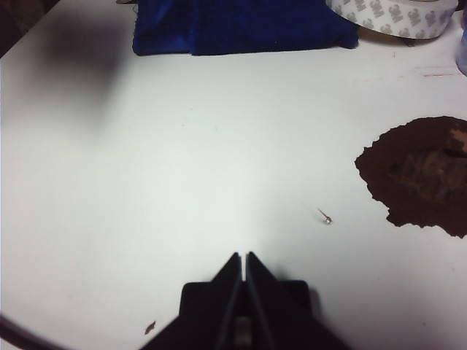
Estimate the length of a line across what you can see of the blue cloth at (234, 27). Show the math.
True size ≈ 21.0 cm
Edge pixels: (136, 27), (356, 27)
Size in pixels = 356 - 136 = 220 px
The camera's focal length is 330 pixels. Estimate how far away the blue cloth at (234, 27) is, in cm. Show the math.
Distance = focal length * true size / size in pixels = 330 * 21.0 / 220 = 31.5 cm
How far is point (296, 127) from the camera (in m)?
0.226
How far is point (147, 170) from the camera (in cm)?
20.4
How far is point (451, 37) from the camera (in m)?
0.304
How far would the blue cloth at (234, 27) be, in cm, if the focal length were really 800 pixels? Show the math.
Distance = focal length * true size / size in pixels = 800 * 21.0 / 220 = 76.4 cm
